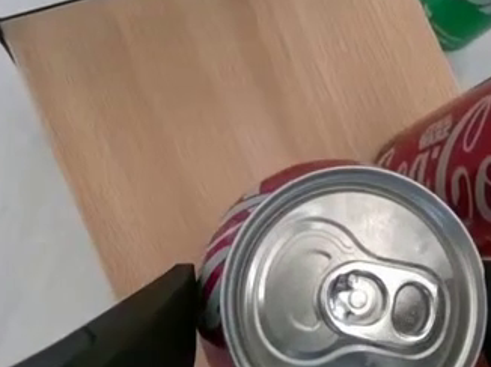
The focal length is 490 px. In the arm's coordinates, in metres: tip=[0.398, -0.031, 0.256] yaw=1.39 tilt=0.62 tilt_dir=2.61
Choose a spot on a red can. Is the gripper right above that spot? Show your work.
Red can: at (345, 304)
Going straight down, the gripper lands at: (334, 294)
Offset right in the picture: about -0.001 m
Offset up in the picture: about -0.002 m
Picture right, in the arm's axes = (cos(yaw), sin(yaw)) = (cos(1.39), sin(1.39)) = (0.180, 0.984)
Picture up, in the arm's axes = (-sin(yaw), cos(yaw)) = (-0.984, 0.180)
Move = offset right * picture right + offset up * picture up = -0.001 * (0.180, 0.984) + (-0.002) * (-0.984, 0.180) = (0.002, -0.001) m
Goal = tip + move = (0.398, -0.031) + (0.002, -0.001) = (0.400, -0.032) m
Length of the move = sqrt(0.002^2 + (-0.001)^2) = 0.002 m
Lined up (within 0.02 m)? 0.002 < 0.02, so yes
